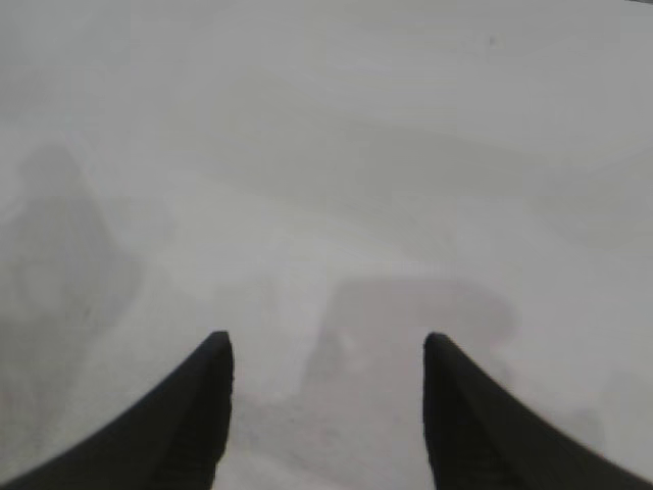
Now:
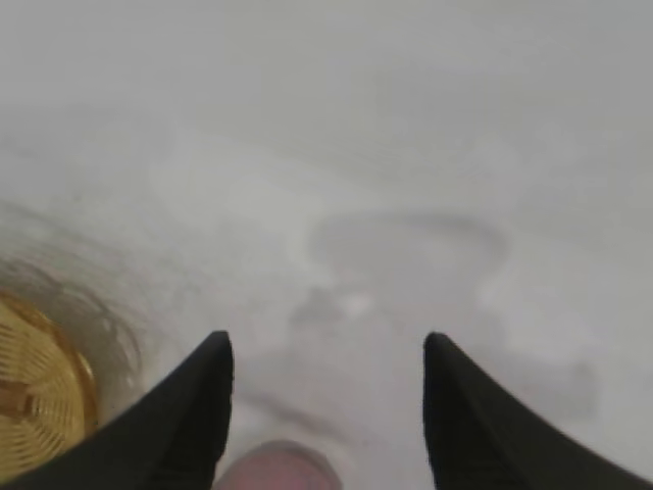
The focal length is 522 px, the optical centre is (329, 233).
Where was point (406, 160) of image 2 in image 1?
[392, 260]
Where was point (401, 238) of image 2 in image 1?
[394, 334]
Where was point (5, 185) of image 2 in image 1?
[20, 308]
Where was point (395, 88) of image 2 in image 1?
[376, 195]
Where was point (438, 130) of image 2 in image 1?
[419, 230]
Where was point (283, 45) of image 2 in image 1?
[273, 164]
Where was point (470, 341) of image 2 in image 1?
hidden
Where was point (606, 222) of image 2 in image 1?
[585, 307]
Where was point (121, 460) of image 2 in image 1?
on the gripper
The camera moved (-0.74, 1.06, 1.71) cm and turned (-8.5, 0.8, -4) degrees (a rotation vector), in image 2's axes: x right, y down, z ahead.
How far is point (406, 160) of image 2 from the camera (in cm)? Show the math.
Match in image 1: (392, 260)
Lens distortion: small
With the camera's turn undone = (392, 260) rotated by (8.5, -0.8, 4) degrees = (385, 187)
Disparity in y = 187 − 160 = 27 px
Pixels from centre = 187 − 233 = -46 px
Depth = (focal length × move down − pixels from centre × move ahead) / disparity = (522 × 1.06 − (-46) × 1.71) / 27 = (553.32 − (-78.66)) / 27 = 631.98 / 27 = 23.4 cm
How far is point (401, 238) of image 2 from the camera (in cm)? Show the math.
Match in image 1: (394, 334)
Lens distortion: small
With the camera's turn undone = (394, 334) rotated by (8.5, -0.8, 4) degrees = (381, 259)
Disparity in y = 259 − 238 = 21 px
Pixels from centre = 259 − 233 = 26 px
Depth = (focal length × move down − pixels from centre × move ahead) / disparity = (522 × 1.06 − 26 × 1.71) / 21 = (553.32 − 44.46) / 21 = 508.86 / 21 = 24.2 cm
